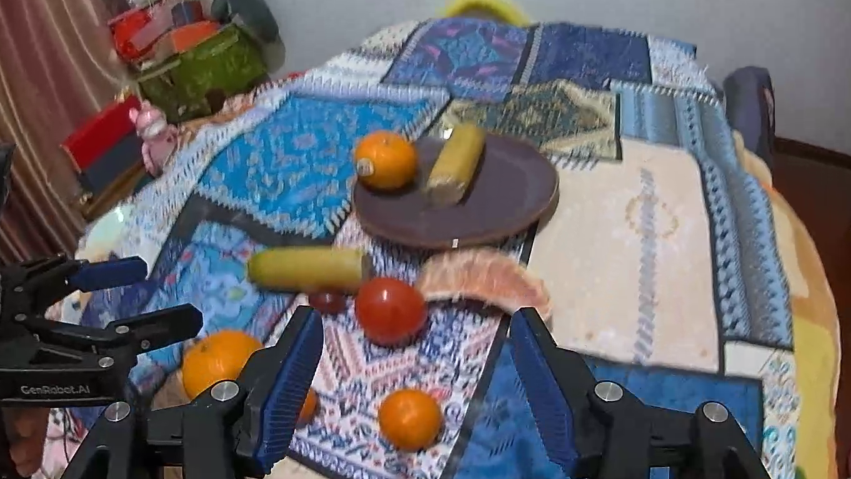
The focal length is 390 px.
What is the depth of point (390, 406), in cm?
19.9
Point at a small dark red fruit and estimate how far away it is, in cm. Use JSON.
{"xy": [328, 300], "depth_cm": 28.7}
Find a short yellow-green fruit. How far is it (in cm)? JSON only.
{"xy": [457, 164], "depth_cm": 34.8}
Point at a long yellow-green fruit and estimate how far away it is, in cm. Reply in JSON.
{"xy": [310, 269], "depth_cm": 29.5}
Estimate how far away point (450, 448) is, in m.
0.199
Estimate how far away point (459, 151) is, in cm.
36.3
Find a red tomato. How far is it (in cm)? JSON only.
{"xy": [391, 311], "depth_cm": 24.4}
